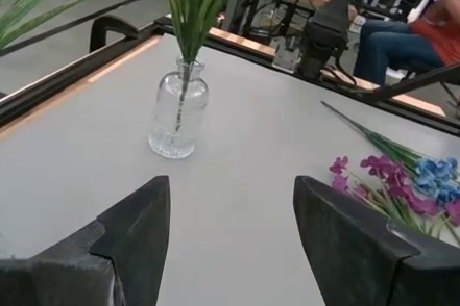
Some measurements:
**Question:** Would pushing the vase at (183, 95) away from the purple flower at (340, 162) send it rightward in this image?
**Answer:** No.

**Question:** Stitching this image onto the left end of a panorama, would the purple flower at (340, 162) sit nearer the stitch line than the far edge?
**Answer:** Yes.

